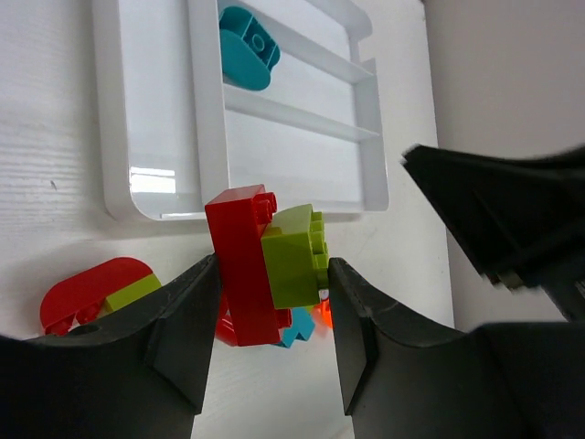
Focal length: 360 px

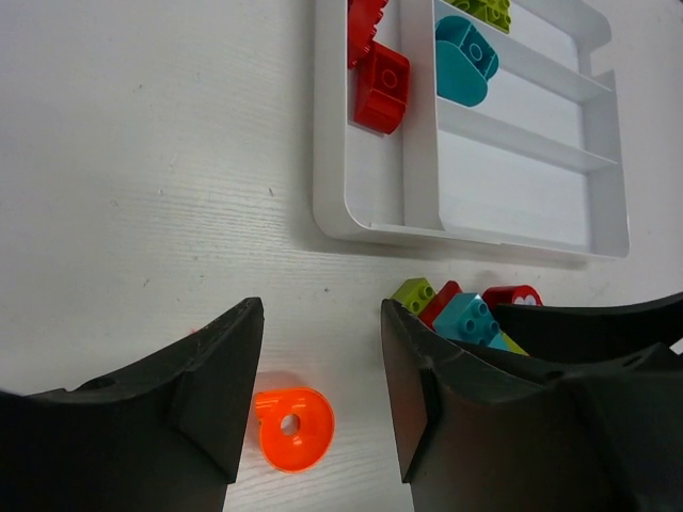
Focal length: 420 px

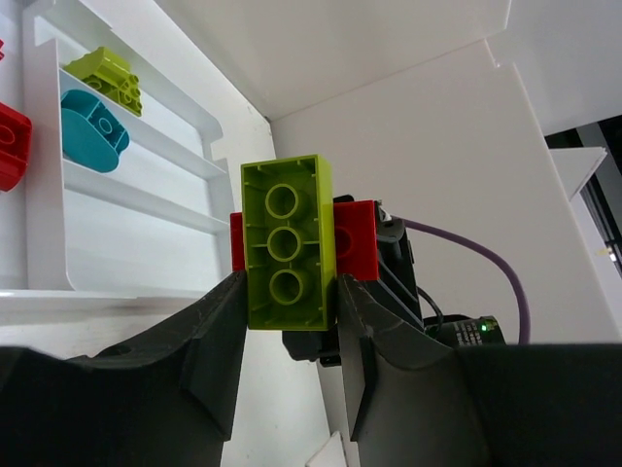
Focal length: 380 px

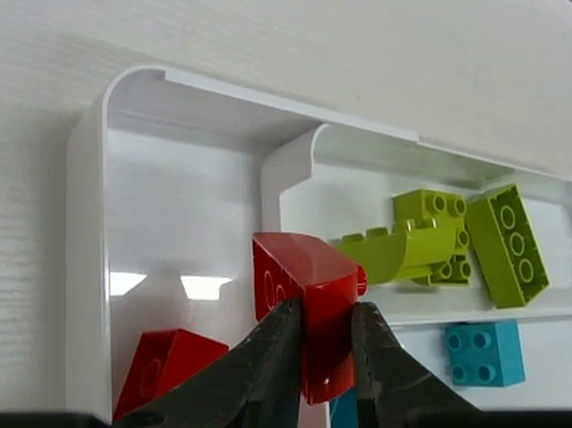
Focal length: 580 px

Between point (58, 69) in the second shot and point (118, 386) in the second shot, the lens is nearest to point (118, 386) in the second shot.
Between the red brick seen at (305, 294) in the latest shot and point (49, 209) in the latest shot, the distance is 0.106 m.
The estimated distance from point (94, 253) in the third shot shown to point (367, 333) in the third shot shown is 0.308 m.
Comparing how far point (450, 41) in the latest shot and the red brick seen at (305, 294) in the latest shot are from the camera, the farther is point (450, 41) in the latest shot.
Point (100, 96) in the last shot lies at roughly 0.177 m from the camera.
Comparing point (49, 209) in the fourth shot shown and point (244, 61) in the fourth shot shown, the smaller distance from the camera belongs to point (49, 209) in the fourth shot shown.
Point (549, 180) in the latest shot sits 0.323 m from the camera.
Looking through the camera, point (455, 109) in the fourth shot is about 0.339 m away.
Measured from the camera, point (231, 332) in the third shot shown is 0.110 m away.
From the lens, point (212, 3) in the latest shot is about 0.257 m away.
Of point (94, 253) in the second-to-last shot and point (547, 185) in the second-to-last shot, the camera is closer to point (94, 253) in the second-to-last shot.
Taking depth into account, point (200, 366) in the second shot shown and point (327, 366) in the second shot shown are 0.193 m apart.
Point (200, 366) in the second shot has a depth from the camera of 0.086 m.
